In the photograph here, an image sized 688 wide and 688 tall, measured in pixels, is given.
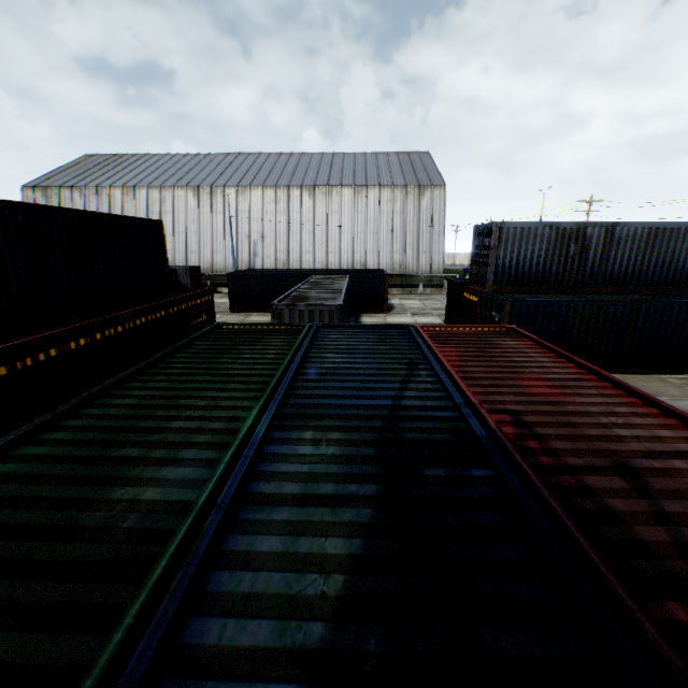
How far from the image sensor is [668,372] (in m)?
13.9

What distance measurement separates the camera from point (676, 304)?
516 inches

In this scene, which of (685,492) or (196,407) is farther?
(196,407)

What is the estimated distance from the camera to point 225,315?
25.5m

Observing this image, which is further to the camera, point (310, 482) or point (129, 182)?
point (129, 182)

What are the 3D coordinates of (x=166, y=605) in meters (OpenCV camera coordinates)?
(-1.01, 1.48, 1.95)

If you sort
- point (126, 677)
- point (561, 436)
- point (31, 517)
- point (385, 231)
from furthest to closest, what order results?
1. point (385, 231)
2. point (561, 436)
3. point (31, 517)
4. point (126, 677)

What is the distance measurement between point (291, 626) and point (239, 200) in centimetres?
4210

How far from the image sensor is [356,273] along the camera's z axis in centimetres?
2564

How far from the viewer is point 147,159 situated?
45.8 m

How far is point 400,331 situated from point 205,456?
607 centimetres

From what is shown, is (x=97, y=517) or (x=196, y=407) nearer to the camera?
(x=97, y=517)

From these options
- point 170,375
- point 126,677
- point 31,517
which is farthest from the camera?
point 170,375

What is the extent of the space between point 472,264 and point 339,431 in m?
16.0

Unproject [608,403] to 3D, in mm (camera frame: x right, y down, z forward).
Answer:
(3668, 826, 4762)

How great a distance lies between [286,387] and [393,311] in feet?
75.7

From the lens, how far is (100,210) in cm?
3900

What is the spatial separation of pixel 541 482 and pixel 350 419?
6.93 feet

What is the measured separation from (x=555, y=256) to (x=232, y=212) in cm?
3369

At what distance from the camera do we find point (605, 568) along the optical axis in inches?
86.0

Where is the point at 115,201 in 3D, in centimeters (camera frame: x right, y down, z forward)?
(-2584, -1611, 3891)

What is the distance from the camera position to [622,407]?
4.60 m

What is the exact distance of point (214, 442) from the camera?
12.4ft
